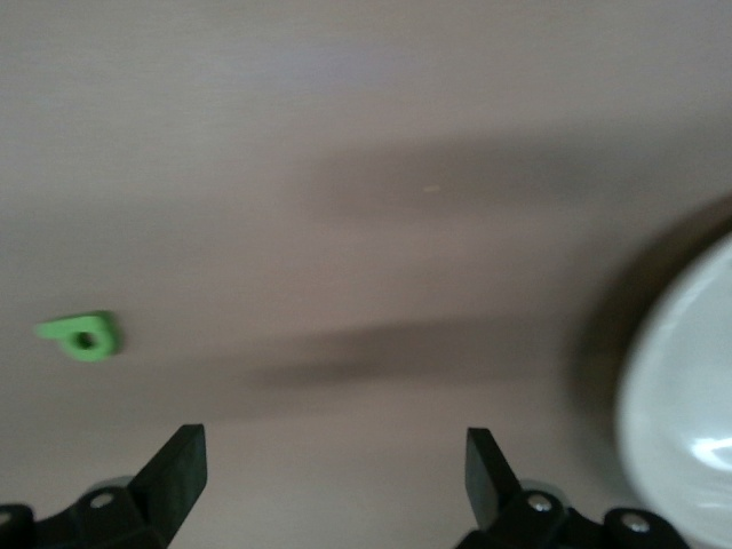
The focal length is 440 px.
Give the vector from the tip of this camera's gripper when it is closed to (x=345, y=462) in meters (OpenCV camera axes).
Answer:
(-0.002, 0.043, 0.080)

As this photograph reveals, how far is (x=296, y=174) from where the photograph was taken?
19.3 centimetres

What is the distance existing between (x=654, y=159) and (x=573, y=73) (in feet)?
0.169

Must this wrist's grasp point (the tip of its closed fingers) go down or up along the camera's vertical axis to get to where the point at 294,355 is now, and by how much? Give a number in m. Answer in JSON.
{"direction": "up", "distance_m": 0.020}

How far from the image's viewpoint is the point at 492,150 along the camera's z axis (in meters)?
0.187

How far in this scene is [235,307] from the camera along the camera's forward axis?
21.4 cm

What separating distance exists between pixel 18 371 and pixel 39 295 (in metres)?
0.048

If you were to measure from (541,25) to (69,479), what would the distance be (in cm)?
33.3

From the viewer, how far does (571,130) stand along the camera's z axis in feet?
0.603

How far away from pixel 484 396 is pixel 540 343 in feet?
0.130

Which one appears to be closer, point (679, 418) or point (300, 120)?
point (300, 120)

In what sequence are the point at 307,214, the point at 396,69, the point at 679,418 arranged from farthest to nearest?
the point at 679,418, the point at 307,214, the point at 396,69

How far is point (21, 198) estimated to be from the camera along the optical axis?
19.9 cm

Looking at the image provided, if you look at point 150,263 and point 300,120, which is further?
point 150,263

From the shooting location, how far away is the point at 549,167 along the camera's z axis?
0.189 m

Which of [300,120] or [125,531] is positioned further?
[300,120]

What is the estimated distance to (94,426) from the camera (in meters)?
0.240

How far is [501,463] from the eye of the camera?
0.400ft

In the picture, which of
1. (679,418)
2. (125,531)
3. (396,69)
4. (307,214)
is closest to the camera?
(125,531)

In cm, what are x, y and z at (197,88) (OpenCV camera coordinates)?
(-7.1, -7.8, 18.2)

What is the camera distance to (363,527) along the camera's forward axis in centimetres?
26.0

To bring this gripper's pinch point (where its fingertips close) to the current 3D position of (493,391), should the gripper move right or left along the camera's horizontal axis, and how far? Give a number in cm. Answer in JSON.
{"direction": "right", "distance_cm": 7.5}

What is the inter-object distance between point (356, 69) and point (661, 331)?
17.6 cm

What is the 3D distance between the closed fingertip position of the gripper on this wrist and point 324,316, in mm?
66

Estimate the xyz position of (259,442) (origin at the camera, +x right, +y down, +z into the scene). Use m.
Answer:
(-0.060, 0.091, 0.241)

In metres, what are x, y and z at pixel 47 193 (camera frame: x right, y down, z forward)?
(-0.145, -0.037, 0.198)

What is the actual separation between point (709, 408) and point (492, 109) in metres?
0.185
